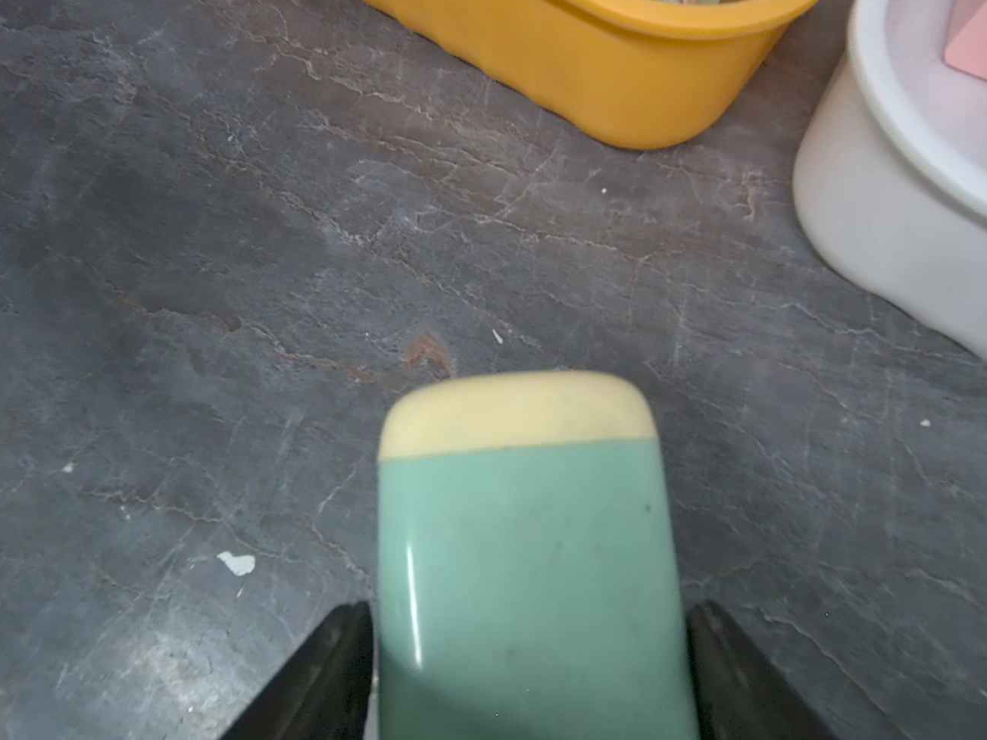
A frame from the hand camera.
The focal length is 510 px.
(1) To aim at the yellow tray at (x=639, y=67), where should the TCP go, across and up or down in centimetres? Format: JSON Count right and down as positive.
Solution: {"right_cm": 3.4, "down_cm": -8.8}
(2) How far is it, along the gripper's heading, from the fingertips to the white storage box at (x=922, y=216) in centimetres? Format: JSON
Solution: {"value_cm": 7.6}
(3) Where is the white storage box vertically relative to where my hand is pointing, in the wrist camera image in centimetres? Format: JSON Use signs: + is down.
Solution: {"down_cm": -5.4}
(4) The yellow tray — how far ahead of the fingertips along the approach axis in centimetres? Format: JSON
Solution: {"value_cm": 11.4}
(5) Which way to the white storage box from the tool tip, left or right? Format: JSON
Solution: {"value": "right"}
